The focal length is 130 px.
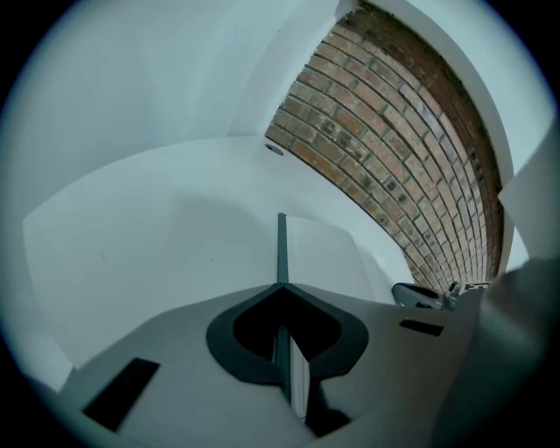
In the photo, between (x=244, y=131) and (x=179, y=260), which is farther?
(x=244, y=131)

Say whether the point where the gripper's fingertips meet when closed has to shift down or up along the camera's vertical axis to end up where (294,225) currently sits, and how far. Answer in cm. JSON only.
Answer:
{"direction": "up", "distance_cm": 4.9}

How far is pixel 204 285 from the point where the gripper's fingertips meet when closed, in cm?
6.9

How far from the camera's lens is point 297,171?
36.2 cm

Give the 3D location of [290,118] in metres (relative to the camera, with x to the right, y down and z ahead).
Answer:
(0.034, -0.368, 0.399)

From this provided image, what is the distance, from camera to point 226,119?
25.7cm

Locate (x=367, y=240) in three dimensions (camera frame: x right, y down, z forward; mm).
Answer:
(224, 46, 307)

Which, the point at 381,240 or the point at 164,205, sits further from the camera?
the point at 381,240

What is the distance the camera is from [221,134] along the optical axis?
0.910ft

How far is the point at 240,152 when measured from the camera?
9.92 inches

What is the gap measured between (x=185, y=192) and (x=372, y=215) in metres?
0.62

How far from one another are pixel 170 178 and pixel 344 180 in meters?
0.52

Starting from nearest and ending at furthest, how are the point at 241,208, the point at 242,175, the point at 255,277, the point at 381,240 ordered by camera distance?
1. the point at 255,277
2. the point at 241,208
3. the point at 242,175
4. the point at 381,240

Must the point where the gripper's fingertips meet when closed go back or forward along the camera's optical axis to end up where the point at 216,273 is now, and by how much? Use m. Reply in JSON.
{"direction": "back", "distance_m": 0.019}

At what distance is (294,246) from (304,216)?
0.07 meters

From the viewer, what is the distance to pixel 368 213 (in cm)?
50.2

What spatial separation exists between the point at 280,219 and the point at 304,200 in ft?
0.32

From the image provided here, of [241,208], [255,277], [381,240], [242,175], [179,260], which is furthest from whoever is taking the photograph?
[381,240]

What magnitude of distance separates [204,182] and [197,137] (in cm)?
15.9

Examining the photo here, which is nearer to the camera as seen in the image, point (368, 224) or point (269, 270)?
point (269, 270)

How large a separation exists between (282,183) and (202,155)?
0.15 m

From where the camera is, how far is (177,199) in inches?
4.34

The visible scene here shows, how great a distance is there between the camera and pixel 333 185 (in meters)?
0.49

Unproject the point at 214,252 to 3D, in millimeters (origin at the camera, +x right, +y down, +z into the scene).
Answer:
(-54, 25, 101)

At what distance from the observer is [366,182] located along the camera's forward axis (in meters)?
0.44

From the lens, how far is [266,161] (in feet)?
0.95

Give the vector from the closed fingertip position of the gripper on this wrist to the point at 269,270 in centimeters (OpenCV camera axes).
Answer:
(-1.8, -1.0, 0.5)
